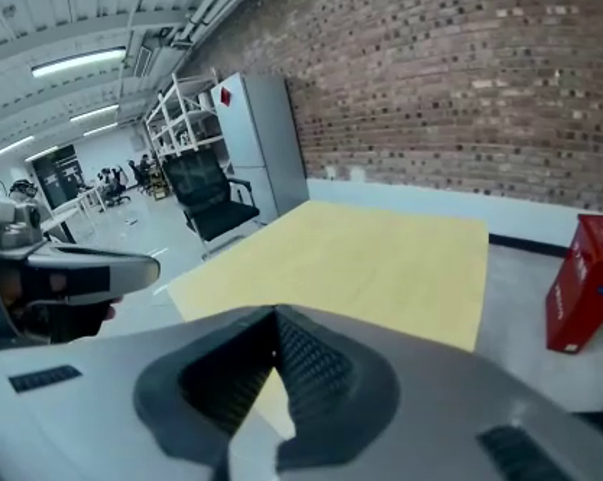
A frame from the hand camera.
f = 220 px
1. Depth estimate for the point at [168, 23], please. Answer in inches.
About 58.3 in
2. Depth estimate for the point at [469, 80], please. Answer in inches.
About 36.7 in
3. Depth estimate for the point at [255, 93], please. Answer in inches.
About 59.2 in
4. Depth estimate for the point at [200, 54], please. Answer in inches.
About 87.8 in
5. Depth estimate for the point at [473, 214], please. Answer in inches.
About 54.6 in
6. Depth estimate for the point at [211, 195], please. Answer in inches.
About 66.3 in
